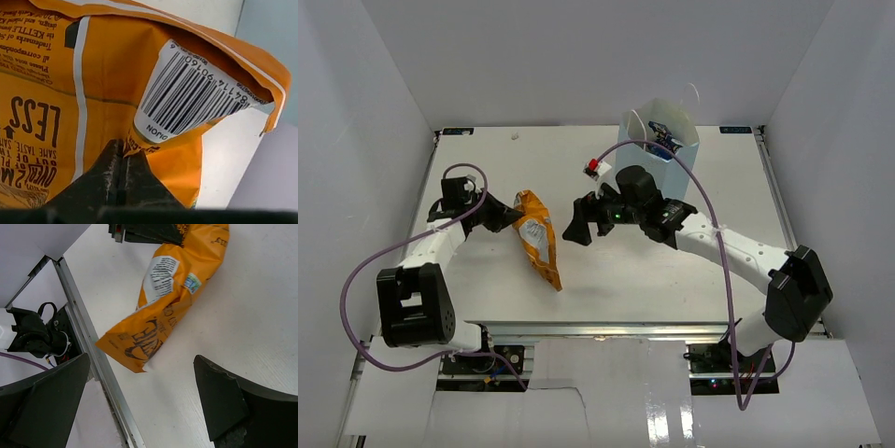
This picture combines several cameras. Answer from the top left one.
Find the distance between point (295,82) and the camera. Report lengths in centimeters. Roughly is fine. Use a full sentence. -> The camera sees point (295,82) at a depth of 44 cm.
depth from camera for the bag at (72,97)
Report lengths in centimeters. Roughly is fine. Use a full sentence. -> The distance between the lens and the bag at (72,97) is 14 cm.
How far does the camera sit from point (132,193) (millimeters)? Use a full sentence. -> From the viewpoint of this photo, point (132,193) is 90 mm away.
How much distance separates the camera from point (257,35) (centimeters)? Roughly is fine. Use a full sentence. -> Point (257,35) is at a depth of 45 cm.
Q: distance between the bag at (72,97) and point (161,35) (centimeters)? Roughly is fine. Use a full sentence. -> The vector from the bag at (72,97) to point (161,35) has a length of 4 cm.
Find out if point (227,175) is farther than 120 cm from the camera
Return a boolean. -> False
